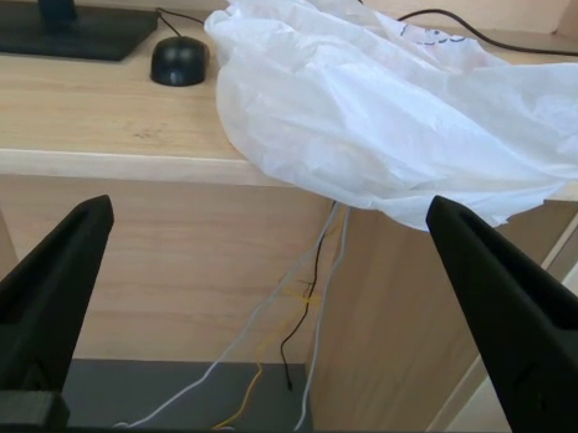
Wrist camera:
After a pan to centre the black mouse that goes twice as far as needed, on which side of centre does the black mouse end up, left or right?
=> right
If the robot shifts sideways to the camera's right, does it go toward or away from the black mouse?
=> away from
